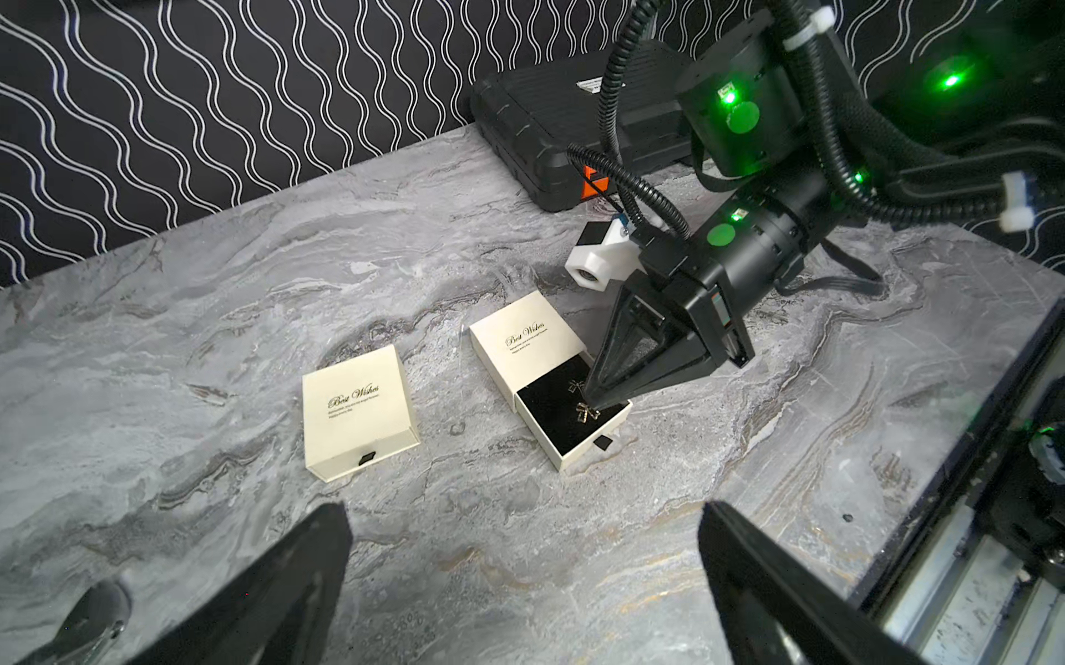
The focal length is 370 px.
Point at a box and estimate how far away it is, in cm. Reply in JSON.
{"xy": [360, 425], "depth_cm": 29.0}
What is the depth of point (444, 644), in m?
0.239
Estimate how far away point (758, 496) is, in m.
0.288
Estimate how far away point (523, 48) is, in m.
0.666
